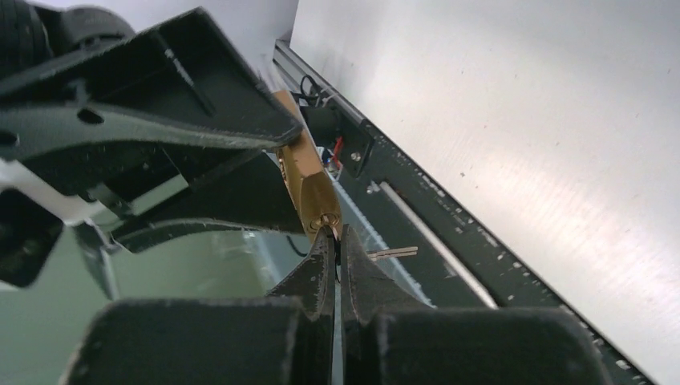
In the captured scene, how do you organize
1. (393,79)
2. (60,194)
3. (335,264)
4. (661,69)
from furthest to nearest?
(393,79)
(661,69)
(60,194)
(335,264)

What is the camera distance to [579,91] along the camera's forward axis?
0.270m

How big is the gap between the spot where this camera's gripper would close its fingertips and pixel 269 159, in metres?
0.090

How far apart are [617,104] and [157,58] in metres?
0.299

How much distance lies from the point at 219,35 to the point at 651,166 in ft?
0.937

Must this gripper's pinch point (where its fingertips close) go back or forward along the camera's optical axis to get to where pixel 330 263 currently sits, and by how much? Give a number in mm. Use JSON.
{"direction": "back", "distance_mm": 50}

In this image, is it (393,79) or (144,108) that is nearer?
(144,108)

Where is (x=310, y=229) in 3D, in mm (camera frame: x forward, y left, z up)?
(142, 13, -15)

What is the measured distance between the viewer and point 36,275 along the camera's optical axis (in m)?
0.179

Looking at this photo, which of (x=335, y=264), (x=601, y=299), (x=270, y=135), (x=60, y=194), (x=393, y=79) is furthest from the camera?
(x=393, y=79)

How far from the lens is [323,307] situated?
6.7 centimetres

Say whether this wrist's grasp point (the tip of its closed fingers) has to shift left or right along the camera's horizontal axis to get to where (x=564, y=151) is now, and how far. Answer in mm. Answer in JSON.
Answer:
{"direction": "right", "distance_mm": 184}

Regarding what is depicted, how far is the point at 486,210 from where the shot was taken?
348 mm

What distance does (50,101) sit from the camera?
13.6 centimetres

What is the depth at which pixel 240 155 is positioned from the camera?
0.222 metres

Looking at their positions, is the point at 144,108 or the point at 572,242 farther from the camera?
the point at 572,242

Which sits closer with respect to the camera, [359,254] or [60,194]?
[359,254]

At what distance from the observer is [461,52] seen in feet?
1.178

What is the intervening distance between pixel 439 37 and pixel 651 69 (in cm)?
20.2

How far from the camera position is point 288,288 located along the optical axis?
0.081 metres

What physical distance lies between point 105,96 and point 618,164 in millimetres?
323

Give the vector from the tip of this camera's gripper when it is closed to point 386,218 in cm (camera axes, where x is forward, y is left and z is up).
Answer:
(32.8, -6.1, -1.9)

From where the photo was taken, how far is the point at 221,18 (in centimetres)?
67.6

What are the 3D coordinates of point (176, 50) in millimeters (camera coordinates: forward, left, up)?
(153, 74, 63)

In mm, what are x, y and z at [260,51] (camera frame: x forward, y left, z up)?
(755, 181, 309)

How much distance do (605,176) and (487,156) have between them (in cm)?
10.2

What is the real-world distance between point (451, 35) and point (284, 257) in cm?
59.1
